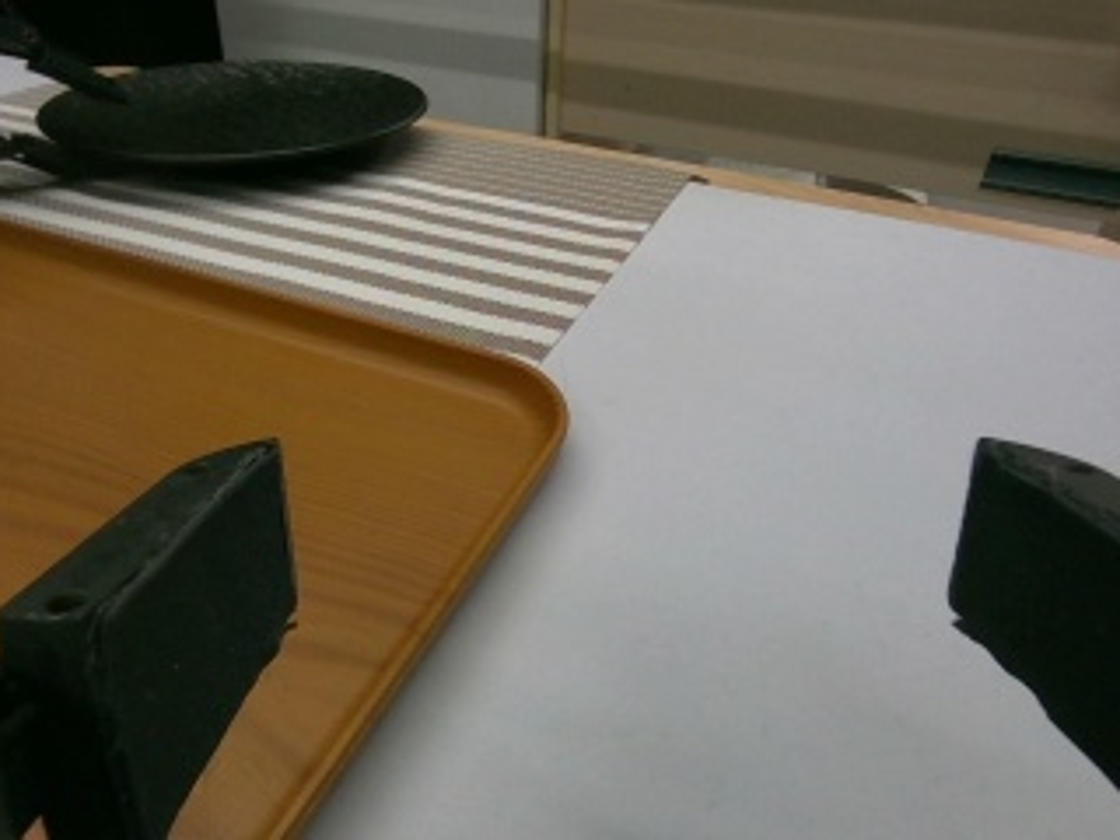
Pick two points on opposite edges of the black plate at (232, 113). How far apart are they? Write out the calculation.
Actual size: about 20.0 cm
Edges: (40, 115), (421, 115)
Size in pixels = 421 - 40 = 381 px
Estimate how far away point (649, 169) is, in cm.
43.7
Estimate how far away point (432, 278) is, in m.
0.312
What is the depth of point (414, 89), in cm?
46.5
